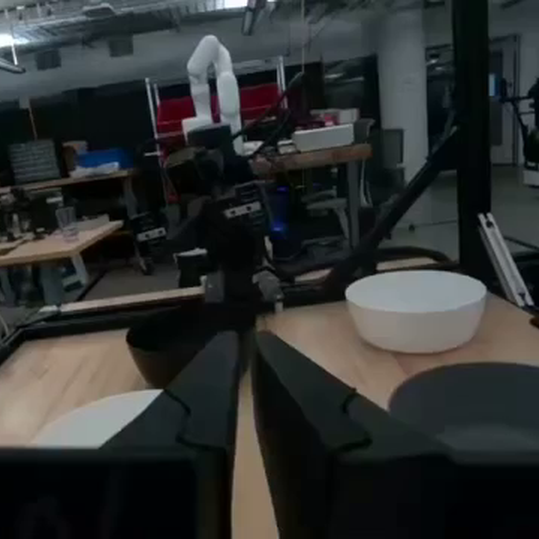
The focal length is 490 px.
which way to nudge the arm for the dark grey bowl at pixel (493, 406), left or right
right
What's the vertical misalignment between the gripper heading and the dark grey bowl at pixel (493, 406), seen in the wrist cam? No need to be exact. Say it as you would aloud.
eighteen centimetres down
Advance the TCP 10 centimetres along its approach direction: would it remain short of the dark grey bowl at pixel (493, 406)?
yes
